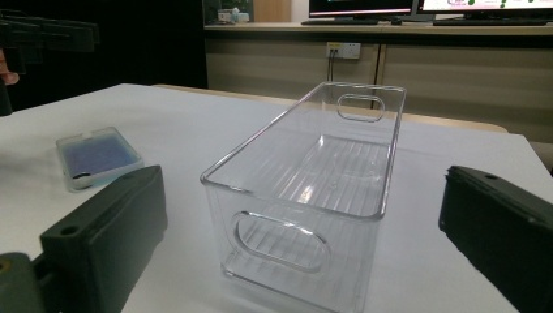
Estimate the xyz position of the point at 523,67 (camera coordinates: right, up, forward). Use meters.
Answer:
(1.059, 0.380, 1.204)

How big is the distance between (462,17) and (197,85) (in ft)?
4.65

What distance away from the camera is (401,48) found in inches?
53.47

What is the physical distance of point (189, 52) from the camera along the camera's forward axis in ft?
4.59

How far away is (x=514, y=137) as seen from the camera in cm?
36.7

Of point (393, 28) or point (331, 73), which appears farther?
point (331, 73)

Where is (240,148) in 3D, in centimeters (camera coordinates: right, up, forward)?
(-2.4, 0.5, 19.1)

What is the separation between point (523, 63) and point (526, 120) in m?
0.27

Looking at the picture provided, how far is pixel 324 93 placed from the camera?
1.163ft

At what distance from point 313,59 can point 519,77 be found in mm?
928

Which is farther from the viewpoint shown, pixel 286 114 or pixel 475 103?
pixel 475 103

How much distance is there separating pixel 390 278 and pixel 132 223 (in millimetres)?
173

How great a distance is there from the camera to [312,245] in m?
0.17

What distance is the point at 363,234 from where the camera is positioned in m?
0.13

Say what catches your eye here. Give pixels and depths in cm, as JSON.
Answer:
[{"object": "case", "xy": [97, 157], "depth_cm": 34.7}]

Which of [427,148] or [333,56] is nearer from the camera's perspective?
[427,148]

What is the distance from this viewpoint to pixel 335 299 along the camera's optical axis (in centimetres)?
16.0

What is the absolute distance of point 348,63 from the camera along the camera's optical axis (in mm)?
1472
